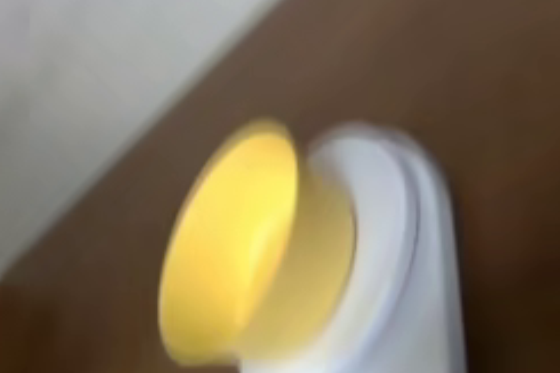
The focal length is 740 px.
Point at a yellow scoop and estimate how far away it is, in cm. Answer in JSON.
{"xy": [227, 252], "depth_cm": 41.6}
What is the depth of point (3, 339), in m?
0.94
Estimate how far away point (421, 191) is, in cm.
35.4
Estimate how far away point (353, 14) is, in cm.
53.2
